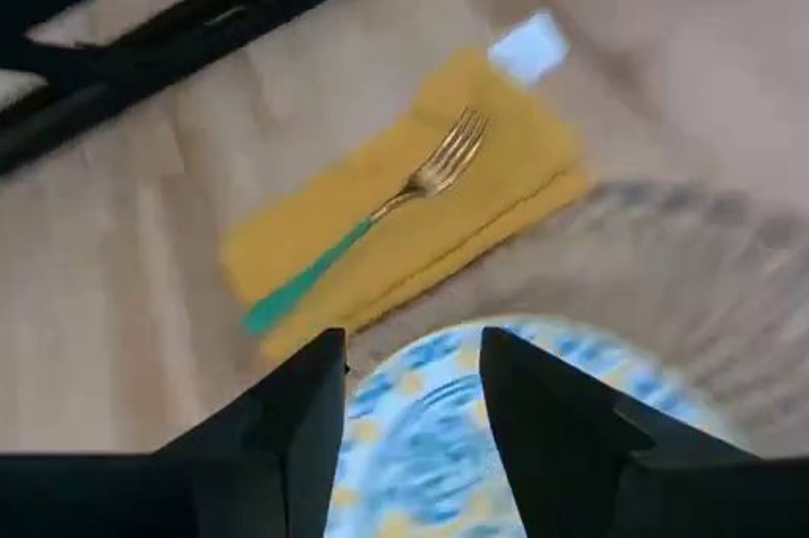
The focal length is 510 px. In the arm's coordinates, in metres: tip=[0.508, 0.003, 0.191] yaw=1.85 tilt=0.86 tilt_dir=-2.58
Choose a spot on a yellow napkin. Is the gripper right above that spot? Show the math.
Yellow napkin: at (523, 178)
Spot straight below the gripper: (493, 440)
Gap right in the image ≈ 0.034 m
Gap up in the image ≈ 0.146 m
Image right, in the arm's axes = (cos(yaw), sin(yaw)) = (cos(1.85), sin(1.85)) = (-0.276, 0.961)
Image up, in the arm's axes = (-sin(yaw), cos(yaw)) = (-0.961, -0.276)
Move = gap right × image right + gap up × image up = 0.034 × (-0.276, 0.961) + 0.146 × (-0.961, -0.276) = (-0.150, -0.008) m
New position = tip + move = (0.508, 0.003) + (-0.150, -0.008) = (0.358, -0.005) m
Distance to move = √((-0.150)² + (-0.008)²) = 0.150 m
Lined up (within 0.02 m)? 0.150 ≥ 0.02, so no
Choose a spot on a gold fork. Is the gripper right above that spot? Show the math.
Gold fork: at (432, 178)
Spot straight below the gripper: (493, 440)
Gap right in the image ≈ -0.021 m
Gap up in the image ≈ 0.161 m
Image right, in the arm's axes = (cos(yaw), sin(yaw)) = (cos(1.85), sin(1.85)) = (-0.276, 0.961)
Image up, in the arm's axes = (-sin(yaw), cos(yaw)) = (-0.961, -0.276)
Move = gap right × image right + gap up × image up = -0.021 × (-0.276, 0.961) + 0.161 × (-0.961, -0.276) = (-0.149, -0.065) m
New position = tip + move = (0.508, 0.003) + (-0.149, -0.065) = (0.359, -0.062) m
Distance to move = √((-0.149)² + (-0.065)²) = 0.163 m
Lined up (within 0.02 m)? 0.163 ≥ 0.02, so no
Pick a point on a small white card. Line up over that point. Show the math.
Small white card: at (526, 52)
Spot straight below the gripper: (493, 440)
Gap right in the image ≈ 0.051 m
Gap up in the image ≈ 0.269 m
Image right, in the arm's axes = (cos(yaw), sin(yaw)) = (cos(1.85), sin(1.85)) = (-0.276, 0.961)
Image up, in the arm's axes = (-sin(yaw), cos(yaw)) = (-0.961, -0.276)
Move = gap right × image right + gap up × image up = 0.051 × (-0.276, 0.961) + 0.269 × (-0.961, -0.276) = (-0.273, -0.025) m
New position = tip + move = (0.508, 0.003) + (-0.273, -0.025) = (0.235, -0.022) m
Distance to move = √((-0.273)² + (-0.025)²) = 0.274 m
Lined up already (within 0.02 m)? 0.274 ≥ 0.02, so no
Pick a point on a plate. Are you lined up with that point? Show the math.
Plate: at (421, 482)
Spot straight below the gripper: (493, 440)
Gap right in the image ≈ -0.037 m
Gap up in the image ≈ -0.021 m
Image right, in the arm's axes = (cos(yaw), sin(yaw)) = (cos(1.85), sin(1.85)) = (-0.276, 0.961)
Image up, in the arm's axes = (-sin(yaw), cos(yaw)) = (-0.961, -0.276)
Move = gap right × image right + gap up × image up = -0.037 × (-0.276, 0.961) + (-0.021) × (-0.961, -0.276) = (0.030, -0.030) m
New position = tip + move = (0.508, 0.003) + (0.030, -0.030) = (0.538, -0.027) m
Distance to move = √(0.030² + (-0.030)²) = 0.042 m
Lined up (within 0.02 m)? 0.042 ≥ 0.02, so no
